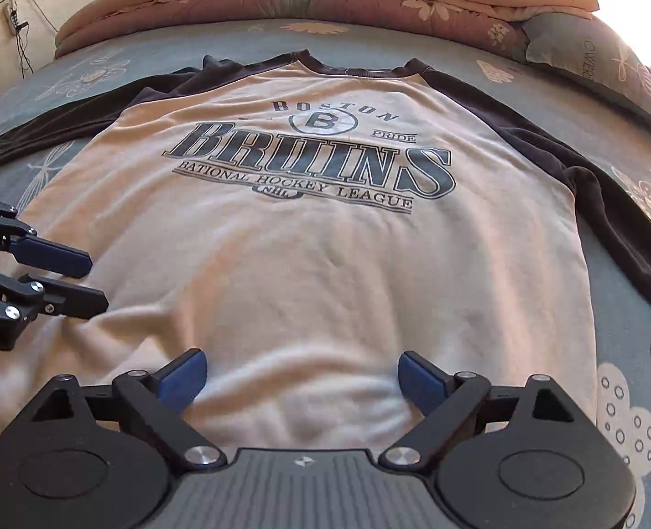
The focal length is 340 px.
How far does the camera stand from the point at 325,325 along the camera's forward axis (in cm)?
15.4

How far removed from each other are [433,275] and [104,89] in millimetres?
547

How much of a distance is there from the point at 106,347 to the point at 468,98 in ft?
1.382

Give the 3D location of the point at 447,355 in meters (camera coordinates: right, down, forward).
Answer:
(0.057, 0.041, 0.145)

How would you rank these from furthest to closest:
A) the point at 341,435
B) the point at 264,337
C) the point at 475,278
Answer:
the point at 475,278
the point at 264,337
the point at 341,435

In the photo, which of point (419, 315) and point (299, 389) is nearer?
point (299, 389)

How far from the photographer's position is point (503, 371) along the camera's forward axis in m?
0.137

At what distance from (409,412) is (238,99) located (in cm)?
32.8

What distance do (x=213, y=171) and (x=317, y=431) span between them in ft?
0.623

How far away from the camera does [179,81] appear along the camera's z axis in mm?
352

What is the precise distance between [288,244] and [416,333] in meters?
0.083

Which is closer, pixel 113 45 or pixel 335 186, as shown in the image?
pixel 335 186

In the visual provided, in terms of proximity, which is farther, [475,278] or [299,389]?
[475,278]

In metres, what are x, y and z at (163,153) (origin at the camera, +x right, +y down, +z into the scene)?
(-0.133, -0.093, 0.248)

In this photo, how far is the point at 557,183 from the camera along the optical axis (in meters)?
0.228

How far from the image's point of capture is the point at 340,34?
1.888 feet

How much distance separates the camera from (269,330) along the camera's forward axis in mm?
151

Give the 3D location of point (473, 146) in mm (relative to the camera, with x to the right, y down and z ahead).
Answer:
(129, -103, 261)

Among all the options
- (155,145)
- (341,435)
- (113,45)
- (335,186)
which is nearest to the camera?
(341,435)

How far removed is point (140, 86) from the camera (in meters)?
0.336

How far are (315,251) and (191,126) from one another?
0.642 ft

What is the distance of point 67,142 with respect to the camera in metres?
0.283

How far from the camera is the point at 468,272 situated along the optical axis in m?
0.175
